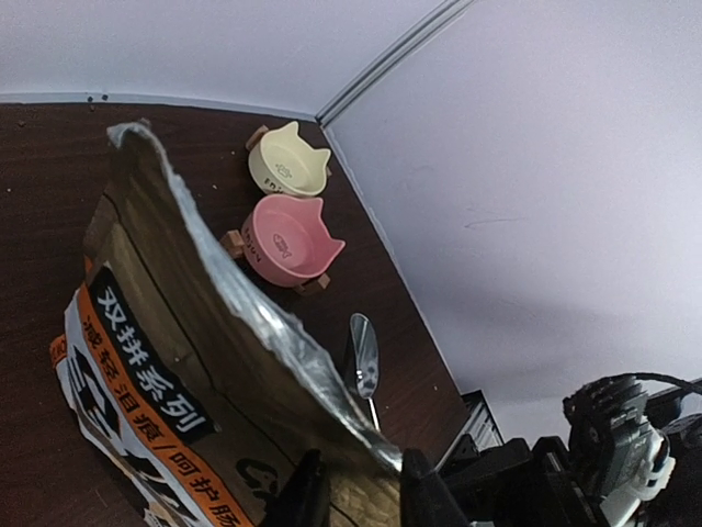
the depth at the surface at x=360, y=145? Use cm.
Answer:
It's 78.3 cm away.
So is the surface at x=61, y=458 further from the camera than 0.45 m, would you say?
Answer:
No.
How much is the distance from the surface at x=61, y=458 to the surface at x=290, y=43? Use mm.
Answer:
651 mm or so.
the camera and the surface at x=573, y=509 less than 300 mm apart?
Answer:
Yes.
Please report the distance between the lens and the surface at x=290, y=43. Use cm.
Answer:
53.5 cm or so.
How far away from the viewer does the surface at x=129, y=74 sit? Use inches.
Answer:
It's roughly 16.1 in from the lens.
